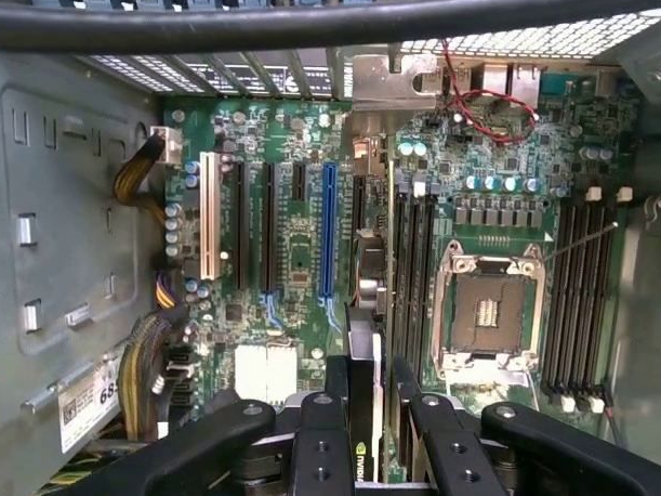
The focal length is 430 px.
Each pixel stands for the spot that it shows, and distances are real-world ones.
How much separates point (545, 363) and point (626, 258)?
0.093 meters

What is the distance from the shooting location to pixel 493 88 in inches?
10.08

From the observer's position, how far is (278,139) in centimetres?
29.3

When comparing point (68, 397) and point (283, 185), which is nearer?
point (68, 397)

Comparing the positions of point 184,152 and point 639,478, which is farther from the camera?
point 184,152

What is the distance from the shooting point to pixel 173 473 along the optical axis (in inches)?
3.15

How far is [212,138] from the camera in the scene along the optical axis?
29.4 centimetres

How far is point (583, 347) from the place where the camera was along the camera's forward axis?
0.300 m

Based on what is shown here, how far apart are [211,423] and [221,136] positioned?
233 millimetres

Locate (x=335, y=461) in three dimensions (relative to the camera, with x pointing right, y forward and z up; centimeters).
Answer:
(0.1, 8.0, -4.1)

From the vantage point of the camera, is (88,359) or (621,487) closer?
(621,487)

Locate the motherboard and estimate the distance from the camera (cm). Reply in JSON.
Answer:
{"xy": [303, 259], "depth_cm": 30.2}

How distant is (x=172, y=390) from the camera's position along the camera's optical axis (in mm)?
289

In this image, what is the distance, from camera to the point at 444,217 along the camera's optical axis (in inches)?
11.59

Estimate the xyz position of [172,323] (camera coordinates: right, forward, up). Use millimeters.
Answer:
(-90, 242, -43)

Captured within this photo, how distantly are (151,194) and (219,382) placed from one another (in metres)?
0.144

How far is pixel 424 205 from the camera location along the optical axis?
29.1 cm

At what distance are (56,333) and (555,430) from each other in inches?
8.33
